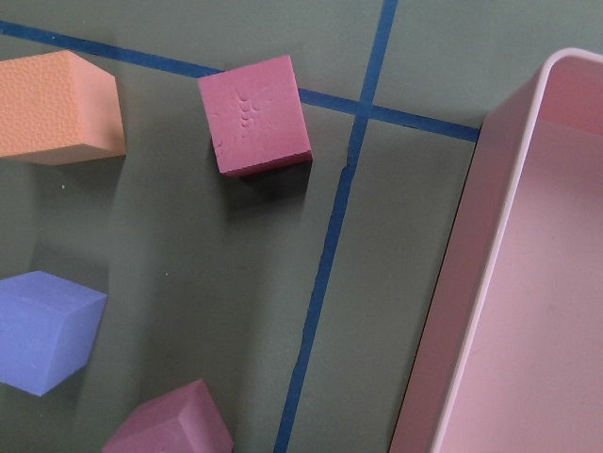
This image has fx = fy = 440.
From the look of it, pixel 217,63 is 329 mm from the camera.
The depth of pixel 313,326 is 338 mm.
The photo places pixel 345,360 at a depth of 338 mm.
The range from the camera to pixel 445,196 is 327 mm.
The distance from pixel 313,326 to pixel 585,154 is 238 mm.
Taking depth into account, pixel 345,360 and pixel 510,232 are 157 mm apart.
